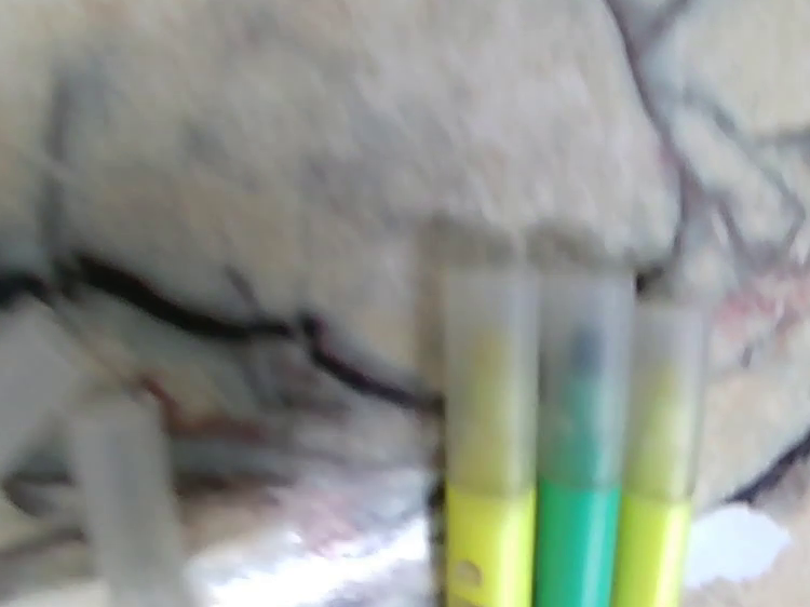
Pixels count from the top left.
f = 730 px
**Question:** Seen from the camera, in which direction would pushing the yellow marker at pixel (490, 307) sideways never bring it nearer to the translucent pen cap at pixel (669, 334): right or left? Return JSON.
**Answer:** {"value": "left"}

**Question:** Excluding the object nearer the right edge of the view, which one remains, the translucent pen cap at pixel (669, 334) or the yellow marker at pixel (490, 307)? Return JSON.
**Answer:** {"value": "the yellow marker"}

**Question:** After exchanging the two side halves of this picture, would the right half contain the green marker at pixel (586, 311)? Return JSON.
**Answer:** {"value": "no"}

